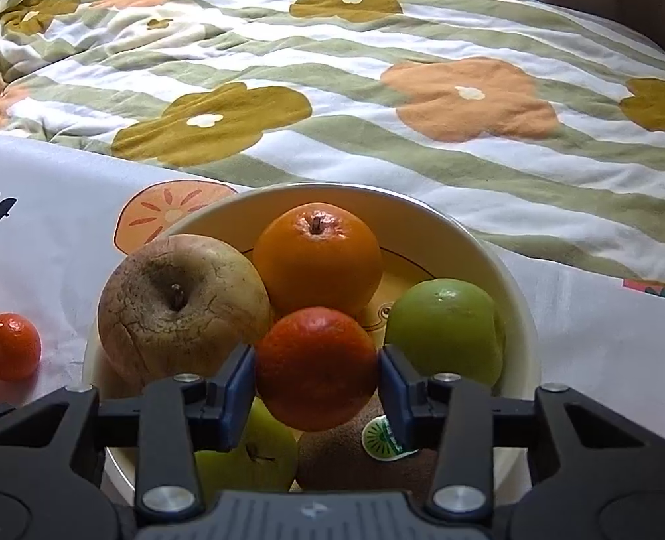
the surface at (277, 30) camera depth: 93 centimetres
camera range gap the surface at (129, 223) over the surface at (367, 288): 8 centimetres
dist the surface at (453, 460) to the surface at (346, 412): 6 centimetres
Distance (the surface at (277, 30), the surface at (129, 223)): 78 centimetres
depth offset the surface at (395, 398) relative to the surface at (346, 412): -2 centimetres
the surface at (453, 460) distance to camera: 7 centimetres
